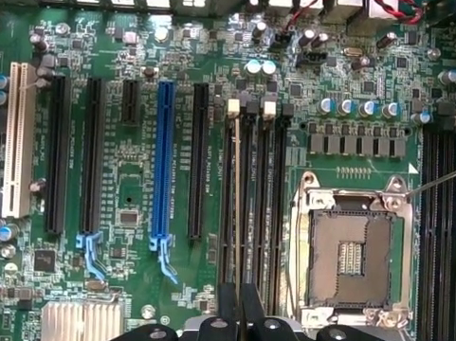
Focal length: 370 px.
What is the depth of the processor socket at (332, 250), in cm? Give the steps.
True size: about 7.7 cm
Opposite edges: (289, 249), (411, 252)
Size in the image = sqrt((411 - 289)^2 + (252 - 249)^2) = 122 px
Distance = focal length * true size / size in the image = 370 * 7.7 / 122 = 23.4 cm
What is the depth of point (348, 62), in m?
0.23
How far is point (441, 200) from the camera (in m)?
0.23
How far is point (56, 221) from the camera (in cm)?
21.0
